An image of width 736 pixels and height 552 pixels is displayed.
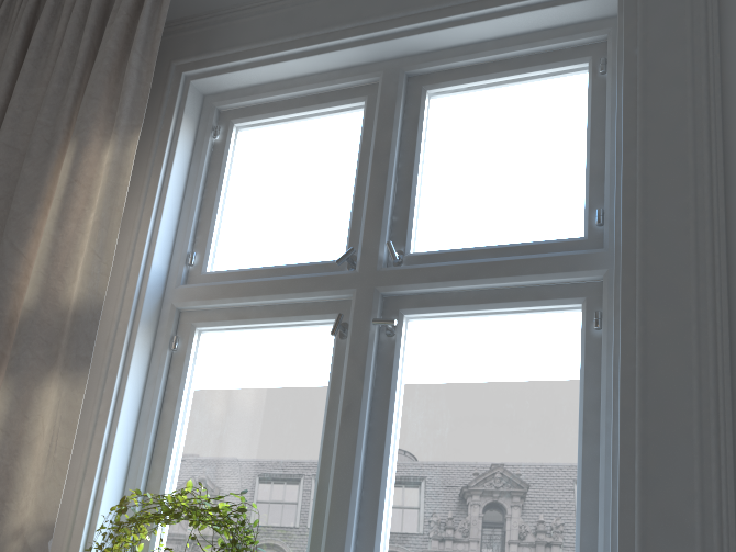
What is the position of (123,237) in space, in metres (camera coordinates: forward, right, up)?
(2.28, -0.58, 0.09)

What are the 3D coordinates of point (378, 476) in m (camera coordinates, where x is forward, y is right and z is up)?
(1.89, 0.02, -0.39)

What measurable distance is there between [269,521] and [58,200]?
0.82m

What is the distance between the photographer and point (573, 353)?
73.5 inches

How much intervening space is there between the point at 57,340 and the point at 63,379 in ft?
0.35

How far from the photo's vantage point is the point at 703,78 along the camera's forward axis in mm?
1838

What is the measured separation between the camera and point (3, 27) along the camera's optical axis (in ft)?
8.22

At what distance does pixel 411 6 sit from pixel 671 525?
1.26m

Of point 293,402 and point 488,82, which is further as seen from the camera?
point 488,82

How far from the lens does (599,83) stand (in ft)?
6.79

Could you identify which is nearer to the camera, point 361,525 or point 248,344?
point 361,525

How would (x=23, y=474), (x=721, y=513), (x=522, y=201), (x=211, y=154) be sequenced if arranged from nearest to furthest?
(x=721, y=513) → (x=23, y=474) → (x=522, y=201) → (x=211, y=154)

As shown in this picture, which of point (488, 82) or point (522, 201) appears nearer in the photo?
point (522, 201)

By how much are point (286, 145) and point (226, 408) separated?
675 millimetres

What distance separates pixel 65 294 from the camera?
2.00 m

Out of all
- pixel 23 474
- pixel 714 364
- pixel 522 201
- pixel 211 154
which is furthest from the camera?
pixel 211 154

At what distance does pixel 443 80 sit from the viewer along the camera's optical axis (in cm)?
224

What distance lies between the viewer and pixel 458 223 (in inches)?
82.4

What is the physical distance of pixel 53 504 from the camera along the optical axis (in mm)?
1789

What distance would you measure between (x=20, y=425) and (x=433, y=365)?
83 centimetres

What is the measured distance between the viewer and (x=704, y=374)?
161cm

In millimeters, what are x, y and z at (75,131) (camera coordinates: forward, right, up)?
(2150, -654, 324)

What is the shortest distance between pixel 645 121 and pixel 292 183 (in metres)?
0.85
